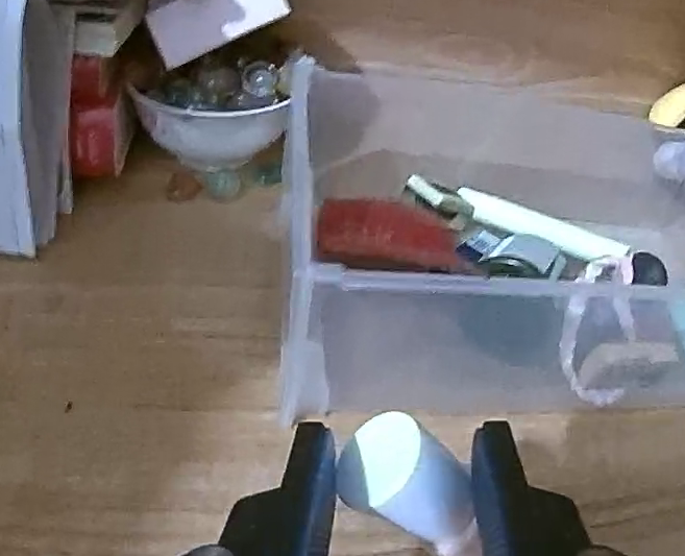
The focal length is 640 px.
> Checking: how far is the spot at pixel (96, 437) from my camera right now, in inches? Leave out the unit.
9
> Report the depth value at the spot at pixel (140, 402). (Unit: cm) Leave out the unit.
24
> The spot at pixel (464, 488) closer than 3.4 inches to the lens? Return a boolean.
false
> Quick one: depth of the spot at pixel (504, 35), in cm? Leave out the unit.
41
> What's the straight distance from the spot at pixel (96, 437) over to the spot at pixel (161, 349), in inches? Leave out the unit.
2
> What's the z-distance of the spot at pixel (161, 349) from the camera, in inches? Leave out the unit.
10
